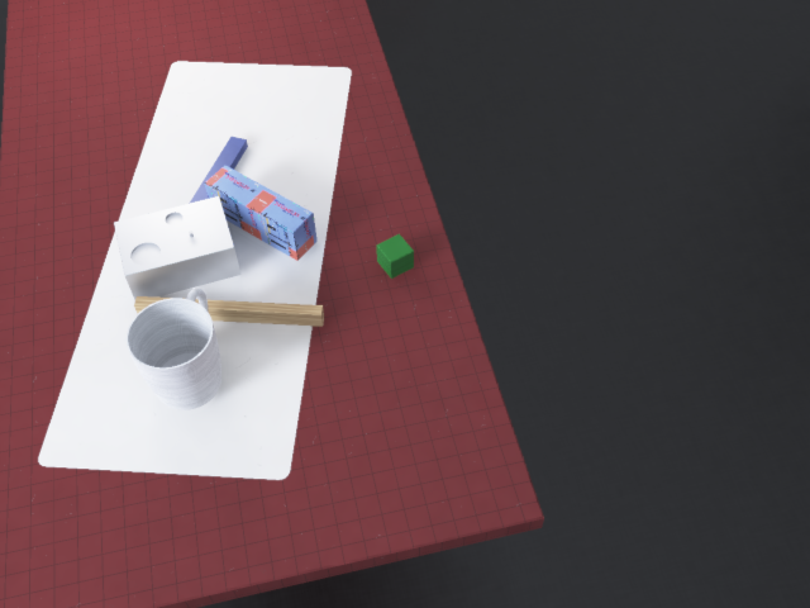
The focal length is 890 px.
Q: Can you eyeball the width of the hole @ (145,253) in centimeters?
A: about 4 cm
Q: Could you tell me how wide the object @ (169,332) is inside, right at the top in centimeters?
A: about 9 cm
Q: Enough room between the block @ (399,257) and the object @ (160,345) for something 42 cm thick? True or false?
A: false
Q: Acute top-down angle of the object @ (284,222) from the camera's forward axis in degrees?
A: about 54°
